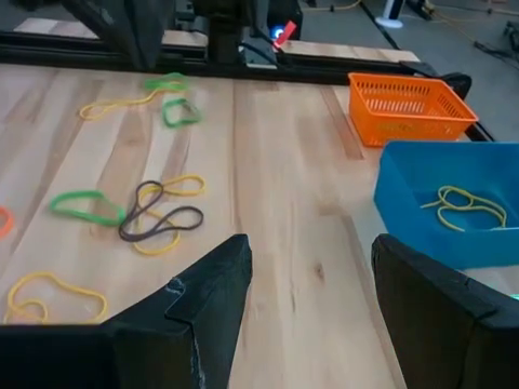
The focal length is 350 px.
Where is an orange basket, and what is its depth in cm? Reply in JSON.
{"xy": [391, 98], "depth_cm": 53.3}
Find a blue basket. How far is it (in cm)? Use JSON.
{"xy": [500, 171], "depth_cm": 41.7}
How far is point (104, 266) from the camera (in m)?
0.292
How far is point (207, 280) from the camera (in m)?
0.074
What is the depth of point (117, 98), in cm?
47.9
